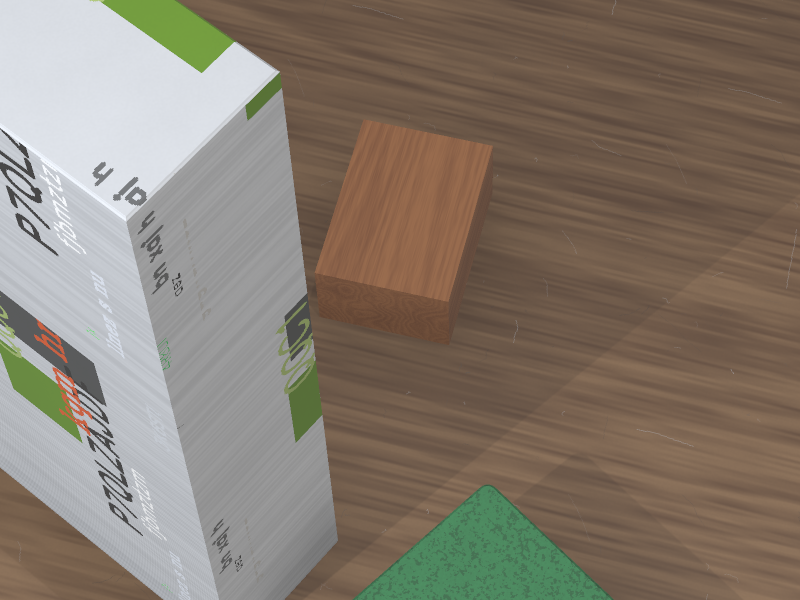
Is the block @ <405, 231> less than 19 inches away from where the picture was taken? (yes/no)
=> No.
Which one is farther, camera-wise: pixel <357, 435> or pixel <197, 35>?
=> Pixel <357, 435>.
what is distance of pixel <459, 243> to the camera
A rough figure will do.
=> 34 inches.
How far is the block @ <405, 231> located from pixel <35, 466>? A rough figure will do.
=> 6 inches.
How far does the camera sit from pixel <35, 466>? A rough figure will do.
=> 33 inches.
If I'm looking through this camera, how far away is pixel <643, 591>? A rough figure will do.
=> 33 inches.
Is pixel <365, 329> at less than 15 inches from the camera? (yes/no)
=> No.
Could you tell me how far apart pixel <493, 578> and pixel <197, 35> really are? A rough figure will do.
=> 11 inches.
